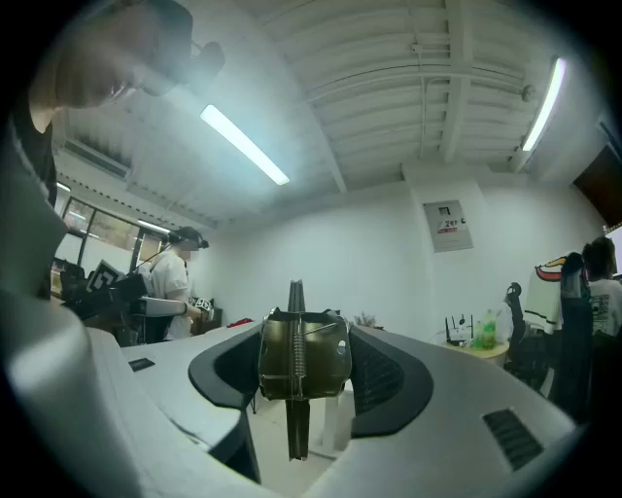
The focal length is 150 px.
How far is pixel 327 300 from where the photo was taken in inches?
85.91

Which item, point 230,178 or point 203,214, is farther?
point 203,214

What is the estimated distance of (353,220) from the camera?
7.849 feet

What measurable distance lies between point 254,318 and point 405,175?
3.734m

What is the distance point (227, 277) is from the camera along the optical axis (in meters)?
3.278

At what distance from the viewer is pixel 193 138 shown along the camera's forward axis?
156.1 cm

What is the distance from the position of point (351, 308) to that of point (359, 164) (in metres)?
2.352

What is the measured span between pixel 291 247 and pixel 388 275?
1.734 metres

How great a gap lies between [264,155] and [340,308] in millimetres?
2297

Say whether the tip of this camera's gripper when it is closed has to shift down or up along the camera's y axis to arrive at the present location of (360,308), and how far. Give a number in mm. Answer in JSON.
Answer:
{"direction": "down", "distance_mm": 795}

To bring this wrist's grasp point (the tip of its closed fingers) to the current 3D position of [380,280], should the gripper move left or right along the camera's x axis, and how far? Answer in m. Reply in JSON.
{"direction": "right", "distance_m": 0.999}

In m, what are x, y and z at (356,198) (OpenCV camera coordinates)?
(0.815, -0.904, 2.494)

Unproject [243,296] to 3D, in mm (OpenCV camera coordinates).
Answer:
(-1438, 1003, 2907)

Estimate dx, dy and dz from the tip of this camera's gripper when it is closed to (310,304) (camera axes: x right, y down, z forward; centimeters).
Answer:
(0.4, 83.8, 215.9)

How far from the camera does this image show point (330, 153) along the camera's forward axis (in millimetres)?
1797

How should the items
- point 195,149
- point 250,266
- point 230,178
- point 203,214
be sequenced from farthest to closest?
1. point 203,214
2. point 250,266
3. point 230,178
4. point 195,149

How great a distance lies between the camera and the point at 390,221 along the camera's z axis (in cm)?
212.3

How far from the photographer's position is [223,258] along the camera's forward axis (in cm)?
357.5

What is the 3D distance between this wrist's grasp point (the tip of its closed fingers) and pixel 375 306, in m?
2.124

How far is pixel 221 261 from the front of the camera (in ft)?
11.744

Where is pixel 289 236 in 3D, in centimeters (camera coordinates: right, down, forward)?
(-42.3, -24.4, 284.7)

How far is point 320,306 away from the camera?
2196 mm

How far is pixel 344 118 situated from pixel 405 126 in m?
0.897

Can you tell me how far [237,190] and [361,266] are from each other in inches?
112.26

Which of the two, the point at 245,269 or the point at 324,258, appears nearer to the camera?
the point at 324,258

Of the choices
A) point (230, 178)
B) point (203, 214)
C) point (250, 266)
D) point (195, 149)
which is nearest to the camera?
point (195, 149)
